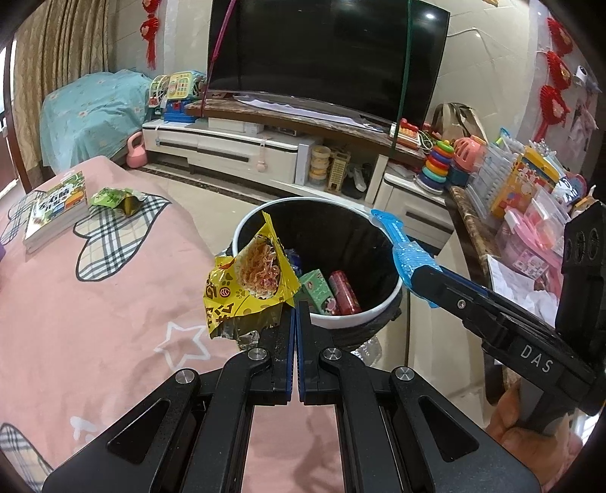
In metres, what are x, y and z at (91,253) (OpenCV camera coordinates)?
(-0.291, 0.005, 0.246)

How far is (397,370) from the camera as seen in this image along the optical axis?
65 mm

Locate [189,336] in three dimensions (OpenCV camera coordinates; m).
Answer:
(-0.099, 0.083, 0.200)

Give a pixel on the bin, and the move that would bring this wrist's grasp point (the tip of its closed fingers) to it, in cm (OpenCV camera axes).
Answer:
(242, 228), offset (-5.8, -6.1, 14.3)

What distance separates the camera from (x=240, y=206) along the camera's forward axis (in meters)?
1.157

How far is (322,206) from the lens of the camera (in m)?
0.342

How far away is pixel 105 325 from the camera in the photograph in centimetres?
18.6

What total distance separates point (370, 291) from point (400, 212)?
0.800 metres

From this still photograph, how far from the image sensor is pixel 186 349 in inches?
7.48

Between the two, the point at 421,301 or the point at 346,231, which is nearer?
the point at 346,231

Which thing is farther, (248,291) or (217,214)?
(217,214)

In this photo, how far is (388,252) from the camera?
0.287 metres

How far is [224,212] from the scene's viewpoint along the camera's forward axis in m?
1.114

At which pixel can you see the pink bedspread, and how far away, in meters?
(95, 303), 0.200 meters

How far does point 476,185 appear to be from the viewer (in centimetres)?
54.4

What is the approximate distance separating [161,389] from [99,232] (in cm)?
34.6

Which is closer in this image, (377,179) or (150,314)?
(150,314)

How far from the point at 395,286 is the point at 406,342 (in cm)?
60.0

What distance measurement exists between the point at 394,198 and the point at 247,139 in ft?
2.474
